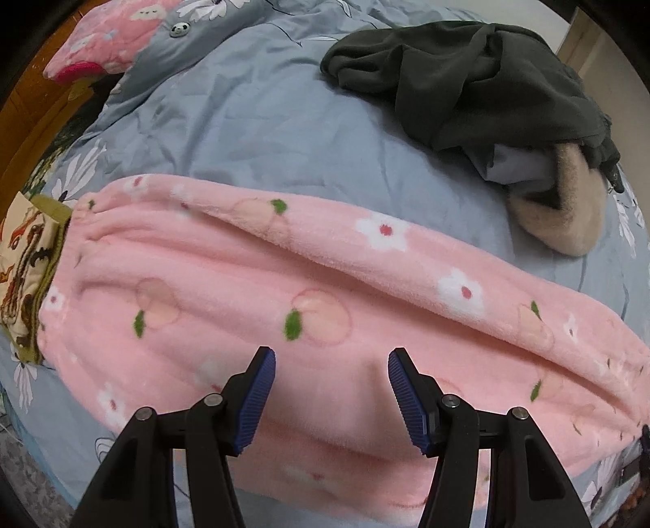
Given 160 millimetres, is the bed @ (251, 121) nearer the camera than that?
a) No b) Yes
a) No
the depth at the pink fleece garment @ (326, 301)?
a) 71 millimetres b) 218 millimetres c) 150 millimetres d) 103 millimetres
c) 150 millimetres
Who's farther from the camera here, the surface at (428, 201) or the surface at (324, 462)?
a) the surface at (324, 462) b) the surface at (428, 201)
b) the surface at (428, 201)
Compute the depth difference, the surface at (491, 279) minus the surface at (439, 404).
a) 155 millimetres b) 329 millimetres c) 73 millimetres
c) 73 millimetres
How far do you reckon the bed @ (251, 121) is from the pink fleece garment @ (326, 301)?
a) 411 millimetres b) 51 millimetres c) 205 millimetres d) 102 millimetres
c) 205 millimetres
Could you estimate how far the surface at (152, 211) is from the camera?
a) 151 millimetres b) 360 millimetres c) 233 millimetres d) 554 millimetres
a) 151 millimetres
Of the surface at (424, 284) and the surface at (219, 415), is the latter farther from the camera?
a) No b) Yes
a) No
